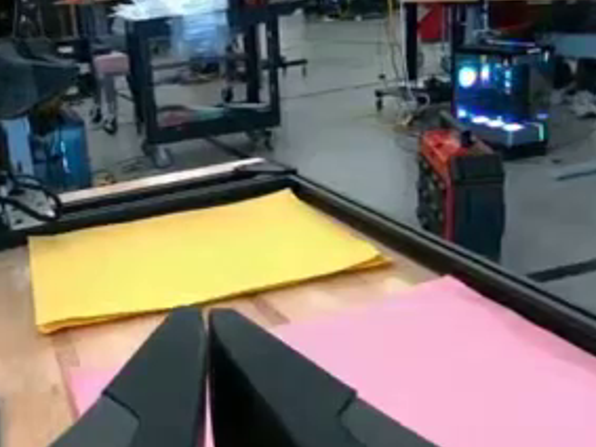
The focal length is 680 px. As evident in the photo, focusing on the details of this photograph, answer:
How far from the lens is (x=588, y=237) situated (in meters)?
2.710

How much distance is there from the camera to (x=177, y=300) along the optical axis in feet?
1.857

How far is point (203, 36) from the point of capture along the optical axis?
3900mm

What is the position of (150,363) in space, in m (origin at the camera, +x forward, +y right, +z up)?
(0.081, -0.018, -0.017)

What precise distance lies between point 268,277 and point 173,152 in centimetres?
332.8

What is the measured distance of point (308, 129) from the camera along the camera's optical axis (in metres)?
4.250

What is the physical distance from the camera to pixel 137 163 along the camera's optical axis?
3561 millimetres

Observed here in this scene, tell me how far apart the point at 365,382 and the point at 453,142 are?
2163 mm

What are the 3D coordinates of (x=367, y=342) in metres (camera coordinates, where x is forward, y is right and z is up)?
(0.495, 0.045, -0.082)

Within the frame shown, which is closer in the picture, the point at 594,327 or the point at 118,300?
the point at 594,327

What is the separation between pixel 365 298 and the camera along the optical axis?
566mm

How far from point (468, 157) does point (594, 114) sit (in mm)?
2165

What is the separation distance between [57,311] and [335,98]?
4.672 metres

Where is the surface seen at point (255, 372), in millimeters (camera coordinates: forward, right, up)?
(81, -5, -18)

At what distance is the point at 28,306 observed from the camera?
0.576 meters

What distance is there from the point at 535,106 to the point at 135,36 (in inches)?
83.20

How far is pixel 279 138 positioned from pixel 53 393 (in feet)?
12.092

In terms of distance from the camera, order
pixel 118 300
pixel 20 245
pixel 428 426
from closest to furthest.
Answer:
1. pixel 428 426
2. pixel 118 300
3. pixel 20 245

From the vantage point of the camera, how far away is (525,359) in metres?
0.469

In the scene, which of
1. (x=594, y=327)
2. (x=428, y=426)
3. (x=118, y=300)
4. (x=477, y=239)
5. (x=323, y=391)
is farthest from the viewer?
(x=477, y=239)

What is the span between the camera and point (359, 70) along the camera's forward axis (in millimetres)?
5227

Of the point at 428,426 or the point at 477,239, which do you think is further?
the point at 477,239

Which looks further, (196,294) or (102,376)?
(196,294)
